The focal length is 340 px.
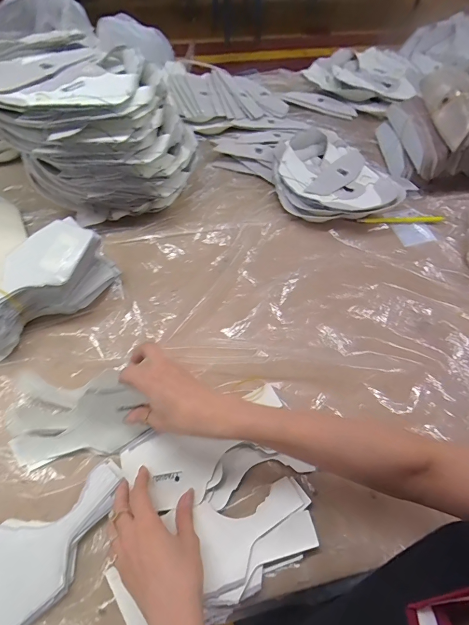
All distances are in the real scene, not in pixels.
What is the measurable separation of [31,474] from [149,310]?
0.254 meters

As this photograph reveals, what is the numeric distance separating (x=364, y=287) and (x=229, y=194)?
31.0 centimetres

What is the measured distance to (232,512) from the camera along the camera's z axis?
40.0cm

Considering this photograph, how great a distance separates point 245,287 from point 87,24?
1.054 m

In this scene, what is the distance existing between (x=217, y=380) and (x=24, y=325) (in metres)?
0.296

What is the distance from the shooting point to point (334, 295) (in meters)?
0.553

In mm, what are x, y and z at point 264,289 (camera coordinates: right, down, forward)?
(49, -37, 551)

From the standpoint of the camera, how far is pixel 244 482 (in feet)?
1.375

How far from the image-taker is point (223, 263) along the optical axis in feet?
1.874

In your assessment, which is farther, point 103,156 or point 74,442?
point 103,156

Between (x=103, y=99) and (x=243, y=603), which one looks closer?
(x=243, y=603)

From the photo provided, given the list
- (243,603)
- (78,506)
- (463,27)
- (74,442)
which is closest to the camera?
(243,603)

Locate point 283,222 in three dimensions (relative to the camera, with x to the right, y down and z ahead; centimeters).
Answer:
(9.1, -16.6, 62.7)

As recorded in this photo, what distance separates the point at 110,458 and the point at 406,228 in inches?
24.35

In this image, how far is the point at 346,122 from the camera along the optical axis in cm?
82.4

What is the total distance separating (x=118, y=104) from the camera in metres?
0.462

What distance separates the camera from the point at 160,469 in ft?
1.322

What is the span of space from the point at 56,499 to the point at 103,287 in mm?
289

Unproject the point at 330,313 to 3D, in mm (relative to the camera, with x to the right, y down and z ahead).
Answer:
(150, 1, 535)

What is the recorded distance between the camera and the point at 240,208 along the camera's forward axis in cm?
65.3

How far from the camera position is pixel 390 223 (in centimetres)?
64.0

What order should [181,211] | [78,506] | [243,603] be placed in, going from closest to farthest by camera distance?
[243,603] < [78,506] < [181,211]

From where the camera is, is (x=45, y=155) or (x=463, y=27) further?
(x=463, y=27)
